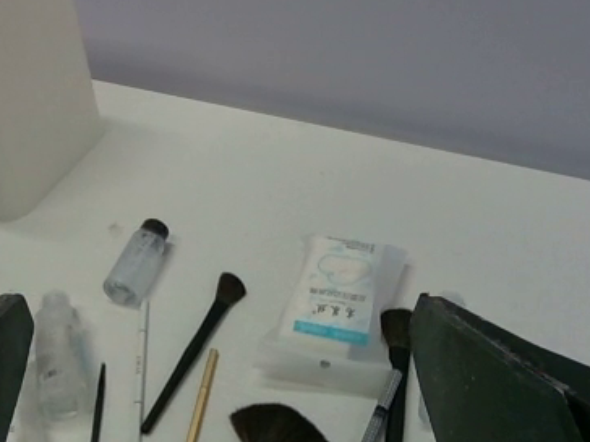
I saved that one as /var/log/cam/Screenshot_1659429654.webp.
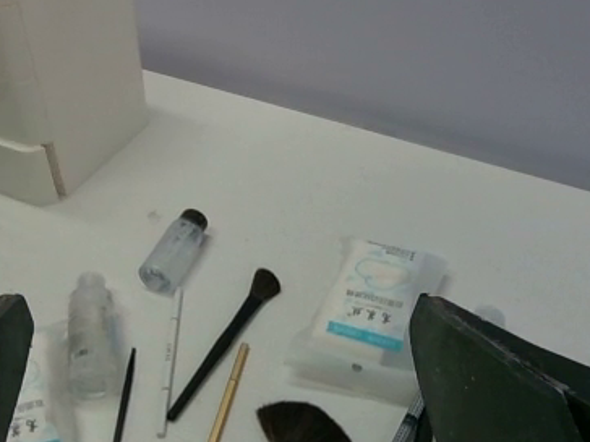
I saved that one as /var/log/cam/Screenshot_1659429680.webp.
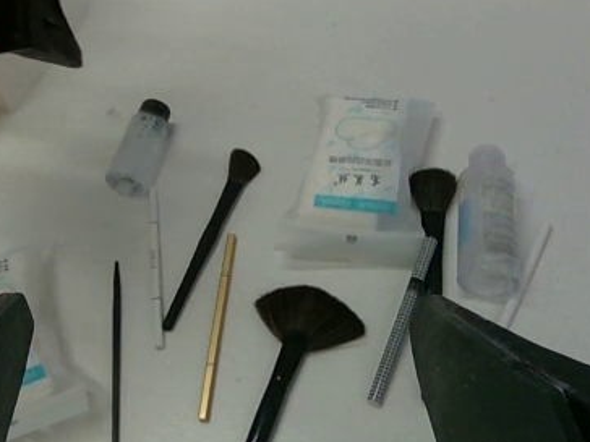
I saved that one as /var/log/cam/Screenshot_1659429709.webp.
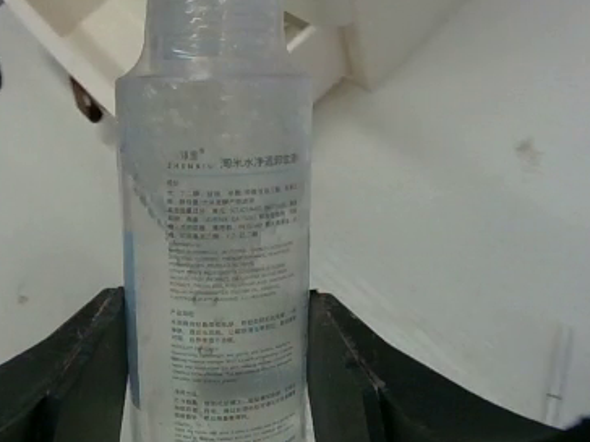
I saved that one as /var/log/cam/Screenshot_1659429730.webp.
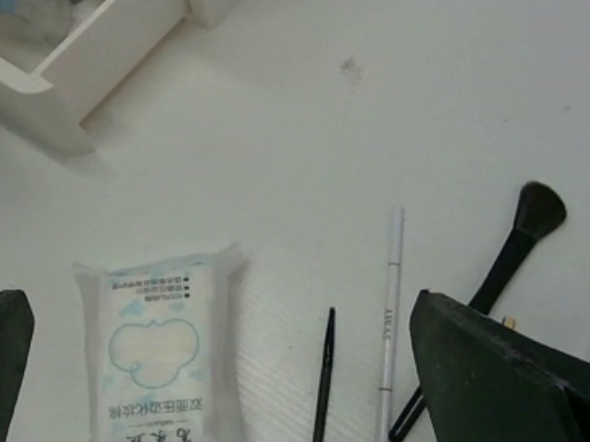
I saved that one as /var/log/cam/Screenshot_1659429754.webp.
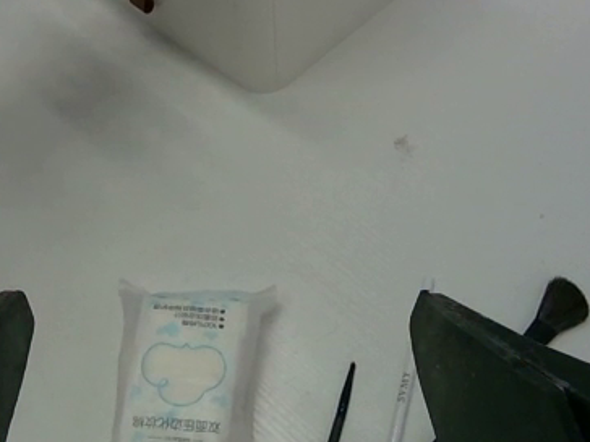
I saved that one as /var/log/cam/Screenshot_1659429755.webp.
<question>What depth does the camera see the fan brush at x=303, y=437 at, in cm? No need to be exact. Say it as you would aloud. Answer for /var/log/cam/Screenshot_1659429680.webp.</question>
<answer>Forty-nine centimetres.</answer>
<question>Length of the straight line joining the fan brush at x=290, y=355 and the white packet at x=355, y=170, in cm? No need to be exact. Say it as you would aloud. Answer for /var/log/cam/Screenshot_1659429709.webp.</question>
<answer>Fifteen centimetres.</answer>
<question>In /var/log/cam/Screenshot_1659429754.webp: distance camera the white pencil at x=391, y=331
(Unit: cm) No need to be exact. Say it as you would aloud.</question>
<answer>Thirty-seven centimetres.</answer>
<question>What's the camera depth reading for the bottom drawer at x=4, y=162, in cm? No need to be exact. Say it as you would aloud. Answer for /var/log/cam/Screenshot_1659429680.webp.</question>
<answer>Sixty-six centimetres.</answer>
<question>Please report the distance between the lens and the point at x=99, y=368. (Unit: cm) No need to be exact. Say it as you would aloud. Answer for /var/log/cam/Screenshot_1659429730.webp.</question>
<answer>Eleven centimetres.</answer>
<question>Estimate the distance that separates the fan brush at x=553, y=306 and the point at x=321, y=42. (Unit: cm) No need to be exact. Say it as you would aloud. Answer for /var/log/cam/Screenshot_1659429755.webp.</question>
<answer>Twenty-six centimetres.</answer>
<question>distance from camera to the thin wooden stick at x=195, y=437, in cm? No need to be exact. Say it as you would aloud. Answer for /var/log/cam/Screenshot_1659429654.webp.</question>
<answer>Forty-nine centimetres.</answer>
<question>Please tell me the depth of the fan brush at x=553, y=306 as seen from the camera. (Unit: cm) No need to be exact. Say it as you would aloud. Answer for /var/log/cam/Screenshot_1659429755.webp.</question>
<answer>Forty-one centimetres.</answer>
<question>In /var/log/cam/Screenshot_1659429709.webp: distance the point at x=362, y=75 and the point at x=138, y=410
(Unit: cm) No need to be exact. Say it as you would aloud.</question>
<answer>Thirty-six centimetres.</answer>
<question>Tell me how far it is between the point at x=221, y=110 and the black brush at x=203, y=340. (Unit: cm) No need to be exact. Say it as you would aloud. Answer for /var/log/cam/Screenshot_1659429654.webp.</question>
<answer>Thirty-seven centimetres.</answer>
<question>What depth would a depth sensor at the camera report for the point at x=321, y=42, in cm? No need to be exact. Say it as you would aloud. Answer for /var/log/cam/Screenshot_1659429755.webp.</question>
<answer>Fifty-two centimetres.</answer>
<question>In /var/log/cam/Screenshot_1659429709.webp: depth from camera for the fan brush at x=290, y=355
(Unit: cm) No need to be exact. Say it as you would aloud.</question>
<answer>Forty-five centimetres.</answer>
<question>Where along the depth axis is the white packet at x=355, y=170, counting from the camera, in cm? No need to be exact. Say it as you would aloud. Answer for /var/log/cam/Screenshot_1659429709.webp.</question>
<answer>Fifty centimetres.</answer>
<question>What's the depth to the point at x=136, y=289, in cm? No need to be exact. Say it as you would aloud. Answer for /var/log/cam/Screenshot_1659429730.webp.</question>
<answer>Twelve centimetres.</answer>
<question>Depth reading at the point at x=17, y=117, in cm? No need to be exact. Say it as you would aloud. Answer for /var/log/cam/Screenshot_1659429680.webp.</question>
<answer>Sixty-one centimetres.</answer>
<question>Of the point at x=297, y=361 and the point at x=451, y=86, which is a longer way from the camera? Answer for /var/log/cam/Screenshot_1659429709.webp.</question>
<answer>The point at x=451, y=86.</answer>
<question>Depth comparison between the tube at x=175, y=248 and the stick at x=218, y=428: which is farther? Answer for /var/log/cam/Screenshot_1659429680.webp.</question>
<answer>The tube.</answer>
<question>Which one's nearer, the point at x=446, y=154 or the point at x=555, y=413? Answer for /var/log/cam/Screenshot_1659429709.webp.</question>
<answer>The point at x=555, y=413.</answer>
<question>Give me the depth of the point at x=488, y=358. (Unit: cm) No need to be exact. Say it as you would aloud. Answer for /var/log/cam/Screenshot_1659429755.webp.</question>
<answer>Eleven centimetres.</answer>
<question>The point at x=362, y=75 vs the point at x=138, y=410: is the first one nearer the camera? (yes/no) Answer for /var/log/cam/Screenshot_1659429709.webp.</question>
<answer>No.</answer>
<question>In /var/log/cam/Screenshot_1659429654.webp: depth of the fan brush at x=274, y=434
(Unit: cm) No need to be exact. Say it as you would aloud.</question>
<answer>Forty-nine centimetres.</answer>
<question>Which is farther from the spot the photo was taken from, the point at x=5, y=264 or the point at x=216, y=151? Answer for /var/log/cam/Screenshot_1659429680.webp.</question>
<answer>The point at x=216, y=151.</answer>
